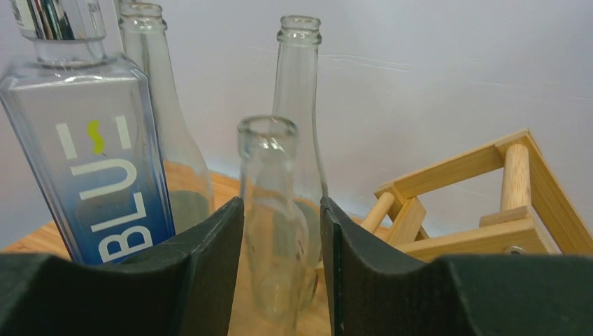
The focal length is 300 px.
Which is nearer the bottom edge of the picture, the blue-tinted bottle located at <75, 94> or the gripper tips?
the gripper tips
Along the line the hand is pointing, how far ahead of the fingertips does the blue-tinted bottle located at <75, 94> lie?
about 1.3 inches
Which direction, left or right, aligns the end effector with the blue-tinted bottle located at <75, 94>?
left
